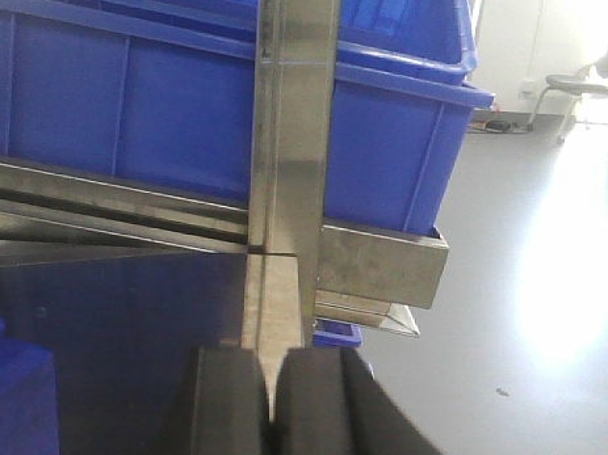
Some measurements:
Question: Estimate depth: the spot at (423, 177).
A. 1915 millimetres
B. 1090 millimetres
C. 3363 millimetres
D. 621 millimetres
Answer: D

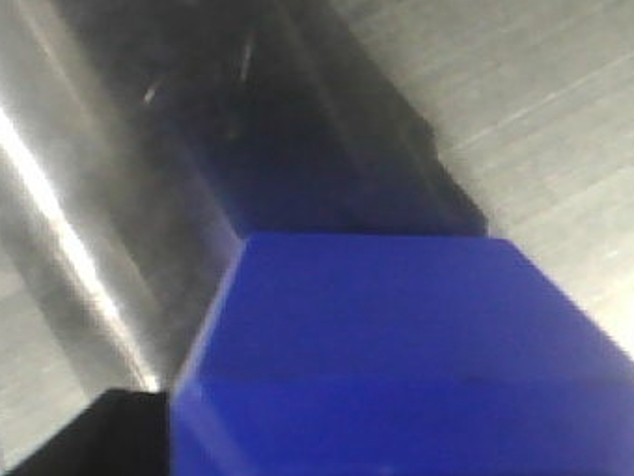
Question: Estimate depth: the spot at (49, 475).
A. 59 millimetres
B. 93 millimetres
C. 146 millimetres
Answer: B

